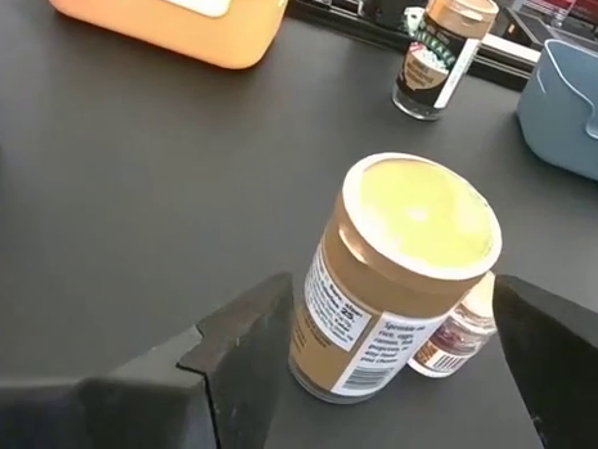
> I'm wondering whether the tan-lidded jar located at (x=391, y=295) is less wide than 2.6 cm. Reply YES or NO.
NO
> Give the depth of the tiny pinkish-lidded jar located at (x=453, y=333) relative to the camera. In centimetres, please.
I'd estimate 20 cm.
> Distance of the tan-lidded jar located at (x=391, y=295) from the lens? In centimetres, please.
It's roughly 13 cm from the lens.
